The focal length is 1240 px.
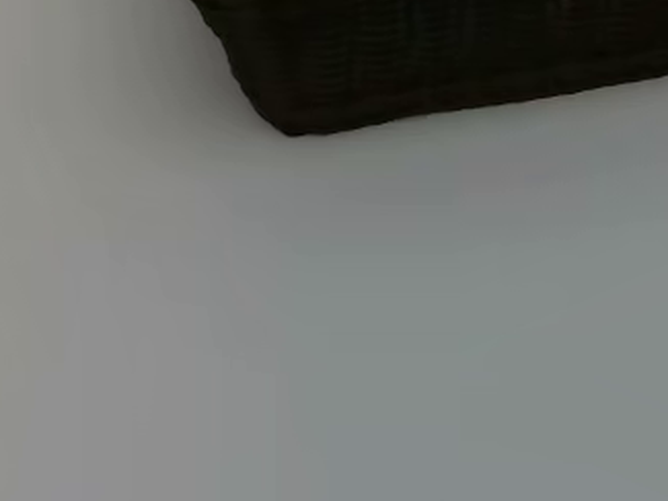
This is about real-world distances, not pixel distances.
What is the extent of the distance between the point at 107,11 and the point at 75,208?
0.123m

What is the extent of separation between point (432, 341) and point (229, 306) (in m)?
0.079

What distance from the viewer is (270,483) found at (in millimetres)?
423

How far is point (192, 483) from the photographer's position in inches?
16.77

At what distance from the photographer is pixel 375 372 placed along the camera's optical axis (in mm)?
451

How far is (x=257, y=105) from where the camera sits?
1.731 feet

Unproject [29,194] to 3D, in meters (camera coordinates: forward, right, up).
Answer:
(0.523, -0.121, 0.022)

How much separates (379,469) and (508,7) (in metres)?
0.189

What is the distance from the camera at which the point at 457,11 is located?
487 millimetres

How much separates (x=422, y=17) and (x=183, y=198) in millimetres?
120

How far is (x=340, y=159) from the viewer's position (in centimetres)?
52.5

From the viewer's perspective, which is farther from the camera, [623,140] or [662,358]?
[623,140]

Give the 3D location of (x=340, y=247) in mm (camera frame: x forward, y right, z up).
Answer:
(493, 2, 1)

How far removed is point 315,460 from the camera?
1.403 ft

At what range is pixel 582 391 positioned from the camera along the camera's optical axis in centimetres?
43.8

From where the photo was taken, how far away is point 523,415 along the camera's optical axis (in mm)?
433

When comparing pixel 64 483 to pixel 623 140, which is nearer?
pixel 64 483

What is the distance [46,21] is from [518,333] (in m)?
0.273

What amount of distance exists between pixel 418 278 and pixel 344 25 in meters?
0.099

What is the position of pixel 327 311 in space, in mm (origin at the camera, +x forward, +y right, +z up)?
(472, -2, -23)

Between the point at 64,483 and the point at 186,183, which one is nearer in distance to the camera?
the point at 64,483
